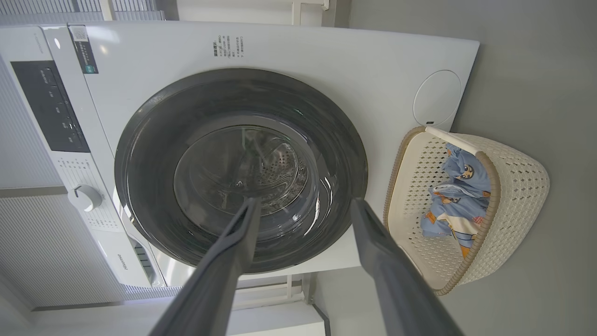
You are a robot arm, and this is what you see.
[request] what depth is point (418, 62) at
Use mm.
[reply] ~401 mm
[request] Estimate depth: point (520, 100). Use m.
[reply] ~0.361 m
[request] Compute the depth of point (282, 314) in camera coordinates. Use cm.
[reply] ~160.1 cm
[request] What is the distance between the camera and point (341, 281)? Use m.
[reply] ~1.230 m
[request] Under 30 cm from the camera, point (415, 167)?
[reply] no
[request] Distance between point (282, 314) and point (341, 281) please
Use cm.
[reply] ~65.6 cm
